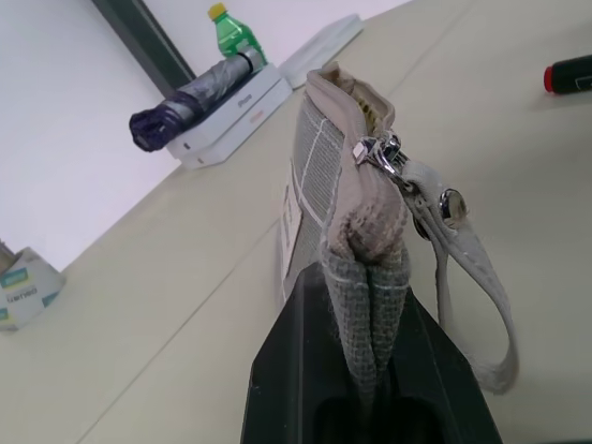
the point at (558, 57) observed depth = 0.29 m.
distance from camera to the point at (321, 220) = 0.12 m.
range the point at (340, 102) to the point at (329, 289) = 0.07 m.
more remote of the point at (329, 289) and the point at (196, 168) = The point at (196, 168).
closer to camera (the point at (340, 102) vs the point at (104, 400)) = The point at (340, 102).
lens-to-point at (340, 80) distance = 0.14 m.
